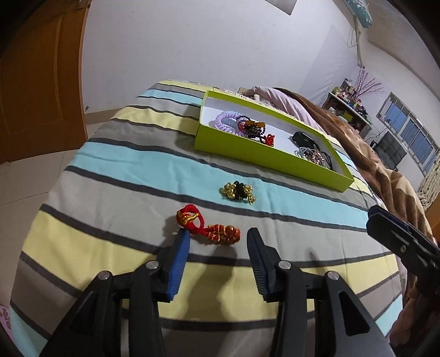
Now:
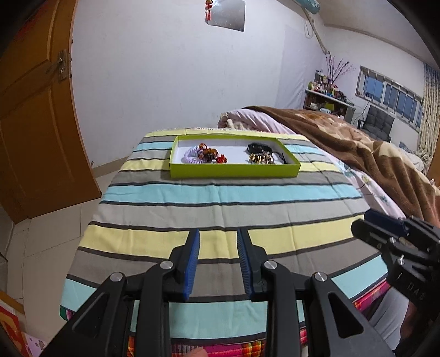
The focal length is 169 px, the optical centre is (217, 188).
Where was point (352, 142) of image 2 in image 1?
[374, 164]
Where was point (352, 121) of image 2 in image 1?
[365, 139]
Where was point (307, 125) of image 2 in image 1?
[336, 129]
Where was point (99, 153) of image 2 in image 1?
[97, 98]
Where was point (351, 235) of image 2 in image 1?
[381, 278]
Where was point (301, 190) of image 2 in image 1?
[349, 212]
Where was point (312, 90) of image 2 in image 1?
[336, 95]
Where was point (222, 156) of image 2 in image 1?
[271, 136]
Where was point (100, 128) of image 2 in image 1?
[105, 71]
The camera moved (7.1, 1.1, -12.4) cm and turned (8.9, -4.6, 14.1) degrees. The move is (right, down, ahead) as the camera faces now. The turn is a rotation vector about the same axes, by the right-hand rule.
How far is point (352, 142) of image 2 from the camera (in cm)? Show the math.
Match in image 1: (374, 164)
Lens distortion: too large to triangulate
Depth by eye ≈ 64.4 cm
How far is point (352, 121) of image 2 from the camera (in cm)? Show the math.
Match in image 1: (365, 139)
Lens distortion: too large to triangulate
Depth by eye ≈ 177.4 cm
